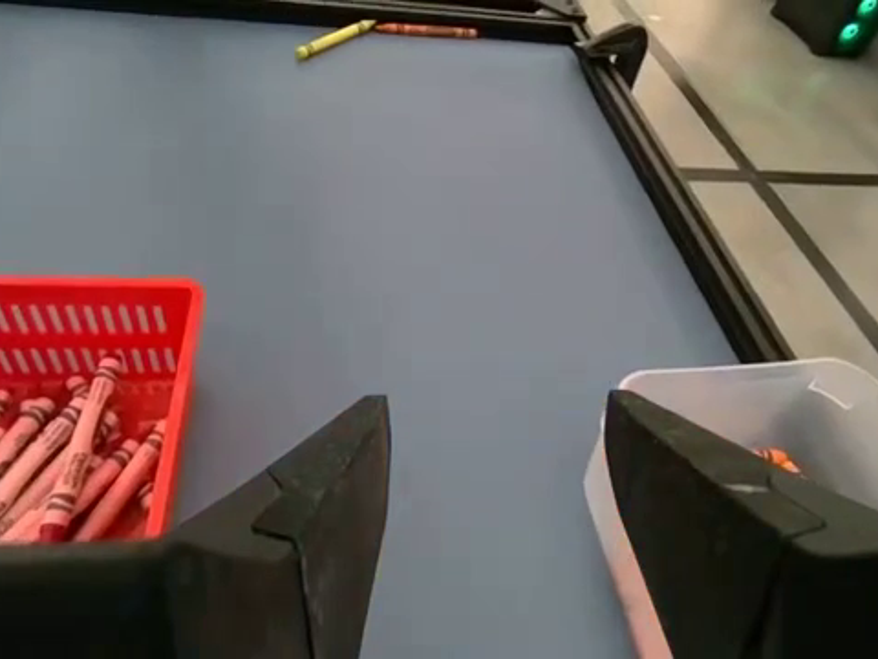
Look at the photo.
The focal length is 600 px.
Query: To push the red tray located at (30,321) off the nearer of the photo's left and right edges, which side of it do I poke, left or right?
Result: right
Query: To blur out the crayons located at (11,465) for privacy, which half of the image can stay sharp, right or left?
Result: right
